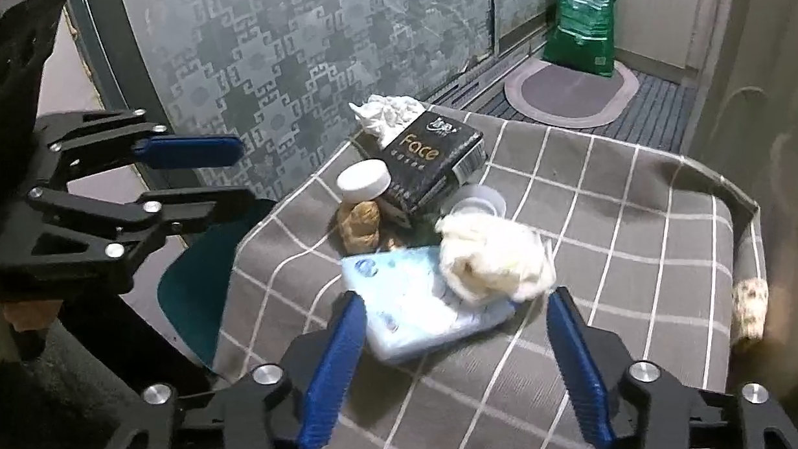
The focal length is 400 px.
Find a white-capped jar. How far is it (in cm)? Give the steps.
Location: (364, 180)
Edge pixels: (340, 190), (388, 172)
Apparent size = √((388 − 340)² + (190 − 172)²) = 51 px
True size ≈ 2.9 cm
Distance = focal length × true size / apparent size = 400 × 2.9 / 51 = 22.7 cm
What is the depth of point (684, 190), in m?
0.23
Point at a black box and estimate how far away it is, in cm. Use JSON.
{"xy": [431, 161], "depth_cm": 23.8}
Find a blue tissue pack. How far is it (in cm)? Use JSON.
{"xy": [418, 306], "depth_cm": 17.1}
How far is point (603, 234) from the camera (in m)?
0.23
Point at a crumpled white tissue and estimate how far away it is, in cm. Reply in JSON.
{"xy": [495, 258], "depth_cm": 17.5}
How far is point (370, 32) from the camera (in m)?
0.72
